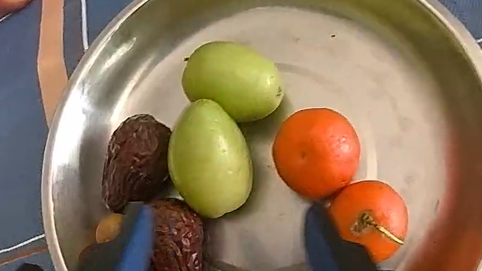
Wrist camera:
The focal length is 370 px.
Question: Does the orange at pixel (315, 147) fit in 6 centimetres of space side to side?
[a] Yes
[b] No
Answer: a

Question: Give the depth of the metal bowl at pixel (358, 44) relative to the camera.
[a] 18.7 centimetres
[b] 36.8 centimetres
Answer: a

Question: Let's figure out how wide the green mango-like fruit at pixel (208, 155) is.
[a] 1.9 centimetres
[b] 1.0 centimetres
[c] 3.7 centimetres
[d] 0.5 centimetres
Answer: c

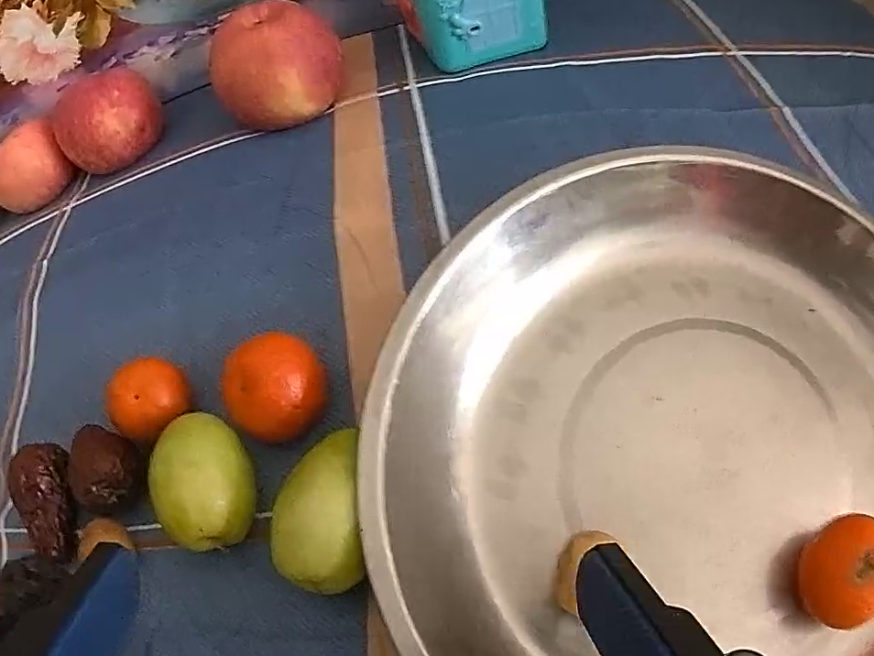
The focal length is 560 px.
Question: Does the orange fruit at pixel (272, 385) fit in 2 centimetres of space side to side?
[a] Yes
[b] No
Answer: b

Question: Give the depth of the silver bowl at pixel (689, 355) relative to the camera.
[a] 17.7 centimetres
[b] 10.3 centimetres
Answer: a

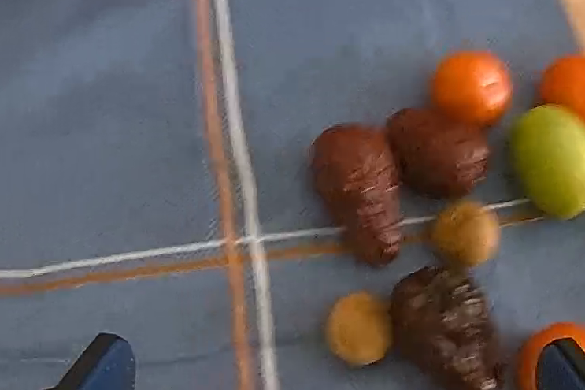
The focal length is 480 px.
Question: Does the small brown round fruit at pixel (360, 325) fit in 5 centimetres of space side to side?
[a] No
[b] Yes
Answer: b

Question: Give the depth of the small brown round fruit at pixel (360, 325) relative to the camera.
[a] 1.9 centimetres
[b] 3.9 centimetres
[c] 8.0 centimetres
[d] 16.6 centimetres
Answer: d

